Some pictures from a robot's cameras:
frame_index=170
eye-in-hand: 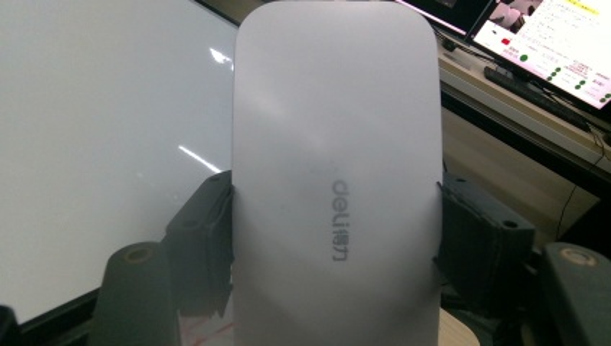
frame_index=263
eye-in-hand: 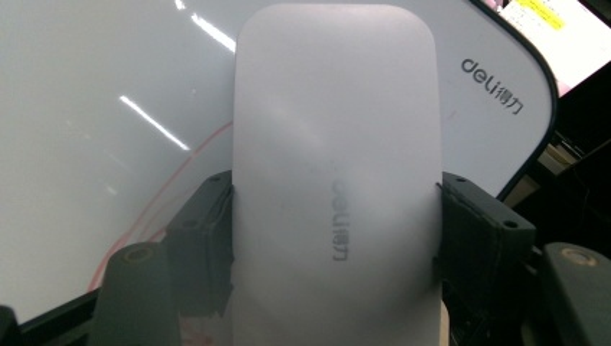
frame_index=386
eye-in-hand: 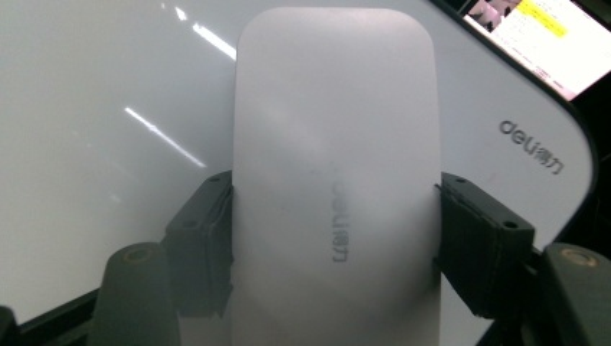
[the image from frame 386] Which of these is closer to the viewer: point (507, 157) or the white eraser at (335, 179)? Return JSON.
{"estimate": "white eraser at (335, 179)"}
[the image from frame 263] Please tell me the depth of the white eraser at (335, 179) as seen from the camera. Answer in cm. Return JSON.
{"estimate_cm": 8.6}
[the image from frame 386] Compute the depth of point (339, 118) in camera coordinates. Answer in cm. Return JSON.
{"estimate_cm": 8.8}
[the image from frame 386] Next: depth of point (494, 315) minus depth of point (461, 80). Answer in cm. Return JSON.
{"estimate_cm": -5.1}
